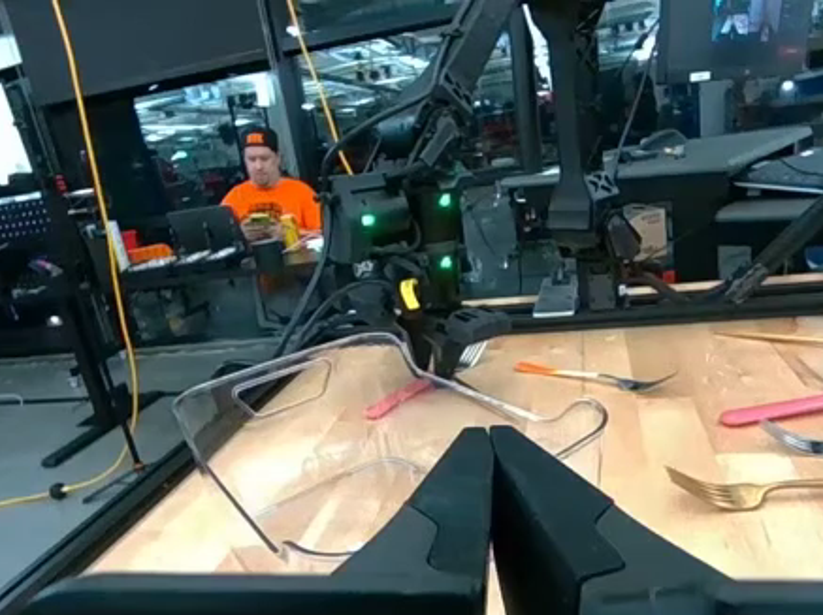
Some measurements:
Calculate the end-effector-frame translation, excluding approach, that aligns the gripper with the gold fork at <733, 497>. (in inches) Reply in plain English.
7.2 inches right and 6.6 inches down.
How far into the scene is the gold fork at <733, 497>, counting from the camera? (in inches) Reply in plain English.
Maybe 15.2 inches.
